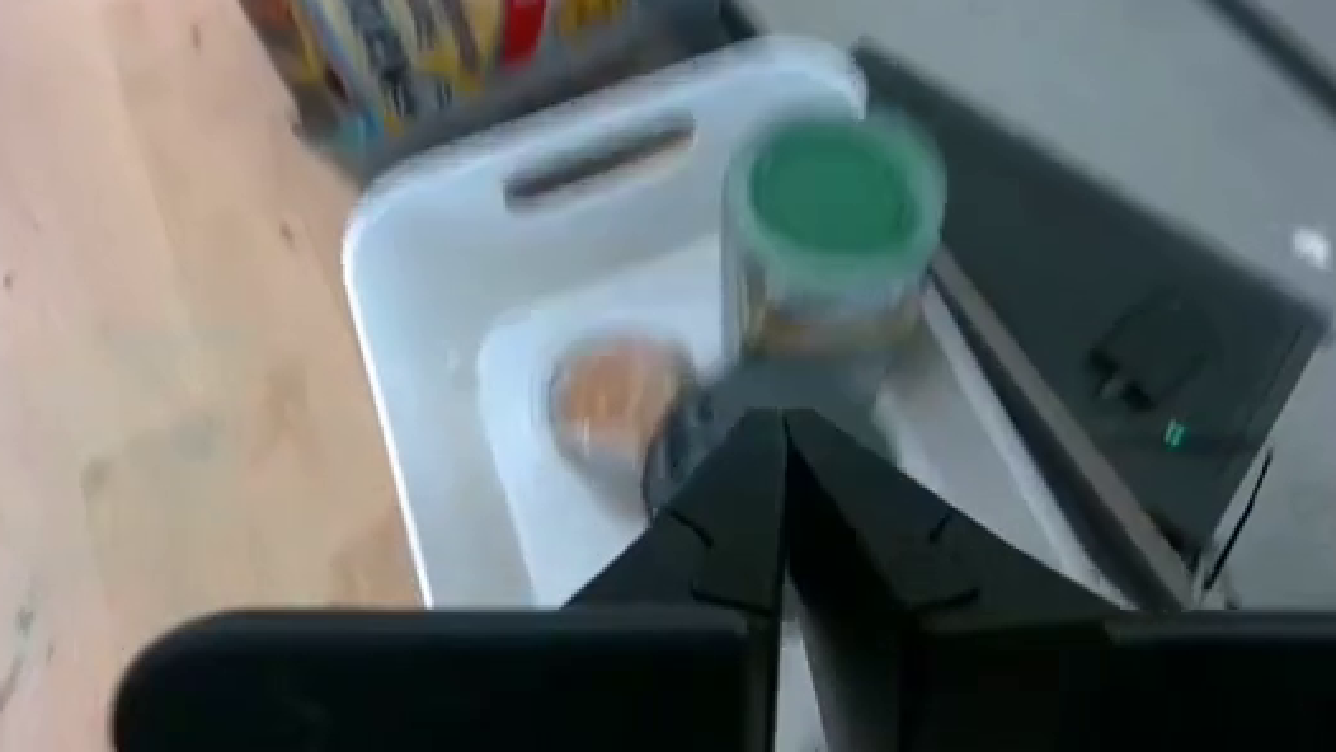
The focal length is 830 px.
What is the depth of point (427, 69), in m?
0.270
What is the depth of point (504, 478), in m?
0.255
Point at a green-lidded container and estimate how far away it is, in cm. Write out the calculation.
Pixel: (836, 181)
Edges: (835, 120), (835, 356)
Size in pixels = 356 - 120 = 236 px
Real size ≈ 5.1 cm
Distance = focal length * real size / size in pixels = 830 * 5.1 / 236 = 17.9 cm
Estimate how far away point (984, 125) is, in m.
0.732
